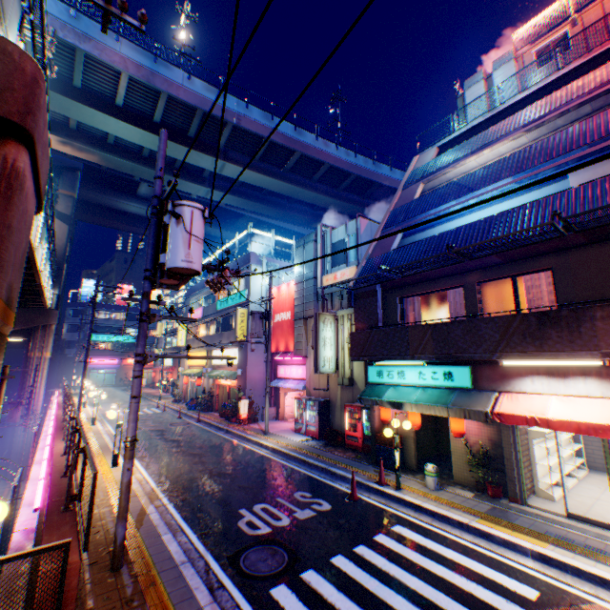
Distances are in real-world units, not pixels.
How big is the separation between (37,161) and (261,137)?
2576 cm

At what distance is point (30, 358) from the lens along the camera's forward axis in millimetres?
28875

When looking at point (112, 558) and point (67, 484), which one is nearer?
point (112, 558)

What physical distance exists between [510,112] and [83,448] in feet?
72.3

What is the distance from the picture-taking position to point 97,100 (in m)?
23.6

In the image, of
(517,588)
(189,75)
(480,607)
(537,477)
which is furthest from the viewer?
(189,75)

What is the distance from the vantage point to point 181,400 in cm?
3300

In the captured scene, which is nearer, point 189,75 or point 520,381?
point 520,381

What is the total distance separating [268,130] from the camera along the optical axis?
28.3 metres

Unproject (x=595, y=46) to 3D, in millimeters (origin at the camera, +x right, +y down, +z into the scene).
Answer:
(12742, -11361, 13391)

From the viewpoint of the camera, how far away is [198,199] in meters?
41.0

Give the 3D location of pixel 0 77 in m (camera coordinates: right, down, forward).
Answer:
(-4.90, -3.66, 4.91)

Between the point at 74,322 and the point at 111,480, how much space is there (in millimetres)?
60145

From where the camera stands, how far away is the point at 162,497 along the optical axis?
9.86 metres

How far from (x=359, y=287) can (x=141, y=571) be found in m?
10.7

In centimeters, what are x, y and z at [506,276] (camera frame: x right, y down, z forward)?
(656, -92, 993)

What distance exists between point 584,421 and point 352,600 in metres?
6.54

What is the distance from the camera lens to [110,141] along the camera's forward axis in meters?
28.3

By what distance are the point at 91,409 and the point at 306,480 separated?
2525 centimetres

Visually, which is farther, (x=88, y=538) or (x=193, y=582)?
(x=193, y=582)

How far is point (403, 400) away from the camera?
11078 millimetres

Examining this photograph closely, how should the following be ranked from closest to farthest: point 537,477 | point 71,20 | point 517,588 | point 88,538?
1. point 88,538
2. point 517,588
3. point 537,477
4. point 71,20

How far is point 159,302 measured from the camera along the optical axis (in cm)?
743
